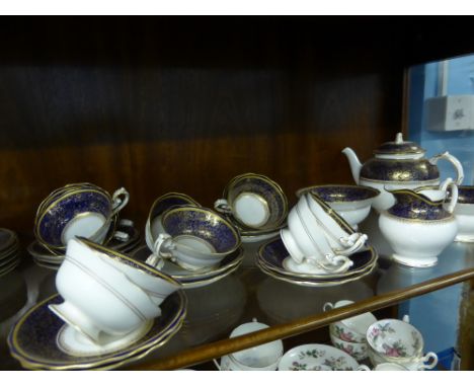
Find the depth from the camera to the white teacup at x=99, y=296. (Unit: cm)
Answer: 46.6
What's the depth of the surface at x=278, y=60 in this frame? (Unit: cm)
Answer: 79.4
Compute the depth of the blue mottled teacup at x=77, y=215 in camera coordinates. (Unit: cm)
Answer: 65.3
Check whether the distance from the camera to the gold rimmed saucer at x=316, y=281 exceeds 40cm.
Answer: Yes
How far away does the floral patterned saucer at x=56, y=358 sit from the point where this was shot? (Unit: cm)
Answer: 46.1
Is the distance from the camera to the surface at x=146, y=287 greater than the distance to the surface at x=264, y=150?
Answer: No
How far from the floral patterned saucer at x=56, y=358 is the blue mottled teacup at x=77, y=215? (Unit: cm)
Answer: 22.4
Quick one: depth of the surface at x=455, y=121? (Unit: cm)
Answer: 89.0
